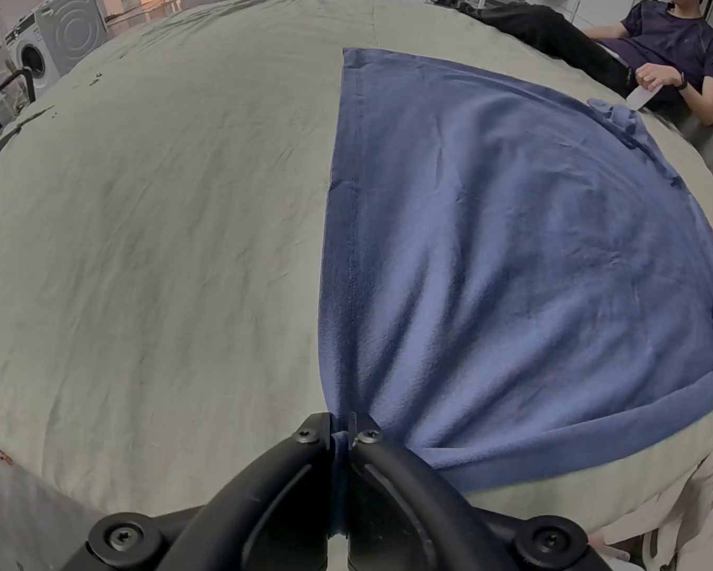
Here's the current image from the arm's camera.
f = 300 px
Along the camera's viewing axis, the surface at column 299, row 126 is 9.3 inches out.
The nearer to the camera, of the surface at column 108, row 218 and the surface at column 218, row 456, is the surface at column 218, row 456.
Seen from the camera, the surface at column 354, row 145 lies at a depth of 8.9 inches.
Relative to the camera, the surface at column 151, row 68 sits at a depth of 12.8 inches.
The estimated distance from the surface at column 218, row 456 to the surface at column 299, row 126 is 9.9 inches.
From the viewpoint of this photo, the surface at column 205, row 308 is 6.1 inches away.
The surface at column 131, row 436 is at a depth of 4.6 inches.
